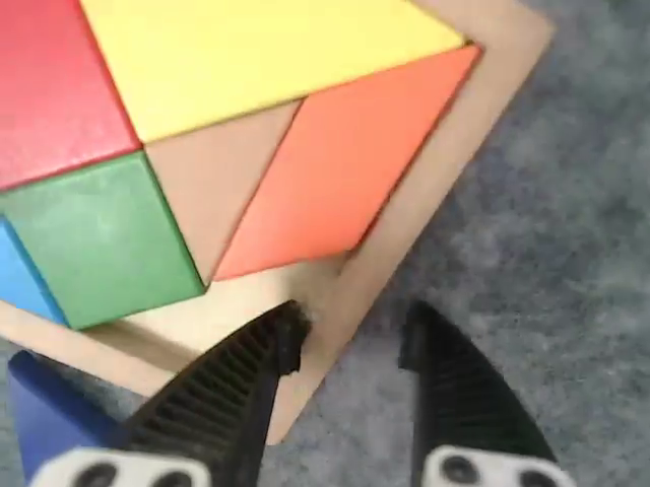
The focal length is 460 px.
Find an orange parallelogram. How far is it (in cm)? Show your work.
Location: (345, 172)
Edge pixels: (289, 126), (390, 193)
Apparent size = sqrt((390 - 289)^2 + (193 - 126)^2) = 121 px
True size ≈ 2.7 cm
Depth = focal length * true size / apparent size = 460 * 2.7 / 121 = 10.3 cm
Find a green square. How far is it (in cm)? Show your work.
Location: (96, 238)
Edge pixels: (68, 172), (130, 313)
Apparent size = sqrt((130 - 68)^2 + (313 - 172)^2) = 154 px
True size ≈ 3.7 cm
Depth = focal length * true size / apparent size = 460 * 3.7 / 154 = 11.1 cm
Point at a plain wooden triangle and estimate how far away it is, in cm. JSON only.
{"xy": [218, 167], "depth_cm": 10.3}
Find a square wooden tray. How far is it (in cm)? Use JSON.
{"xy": [418, 194], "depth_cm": 10.5}
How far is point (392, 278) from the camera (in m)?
0.118
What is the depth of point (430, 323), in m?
0.113
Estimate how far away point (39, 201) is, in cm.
10.4
